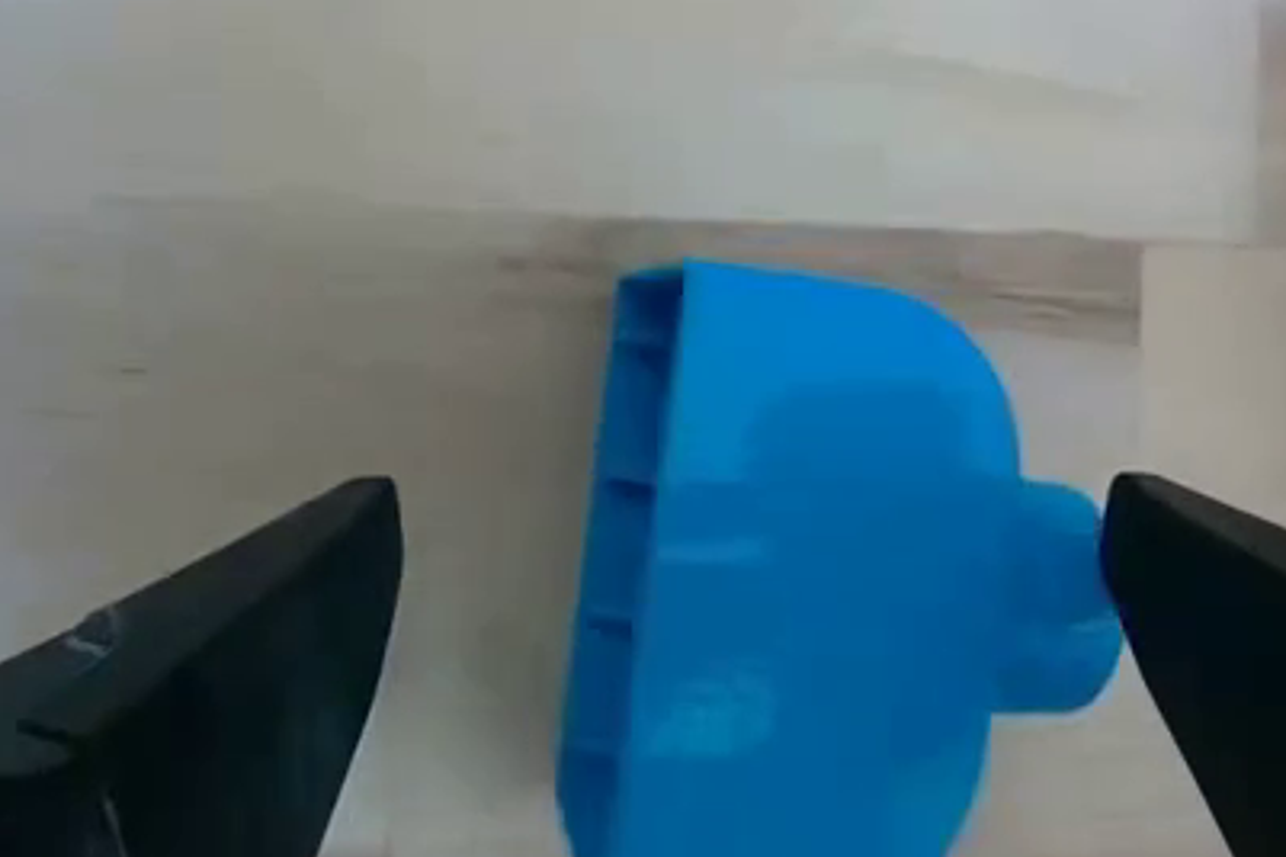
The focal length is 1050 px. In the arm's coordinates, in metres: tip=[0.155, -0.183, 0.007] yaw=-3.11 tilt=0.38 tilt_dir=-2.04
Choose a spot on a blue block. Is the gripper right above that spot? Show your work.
Blue block: at (780, 598)
Spot straight below the gripper: (780, 527)
Error right in the image ≈ -0.003 m
Error up in the image ≈ -0.005 m
Image right, in the arm's axes = (cos(yaw), sin(yaw)) = (cos(-3.11), sin(-3.11)) = (-1.000, -0.032)
Image up, in the arm's axes = (-sin(yaw), cos(yaw)) = (0.032, -1.000)
Move = error right × image right + error up × image up = -0.003 × (-1.000, -0.032) + (-0.005) × (0.032, -1.000) = (0.003, 0.005) m
Target = tip + move = (0.155, -0.183) + (0.003, 0.005) = (0.158, -0.178) m
Length of the move = √(0.003² + 0.005²) = 0.006 m
Lined up (within 0.02 m)? 0.006 < 0.02, so yes
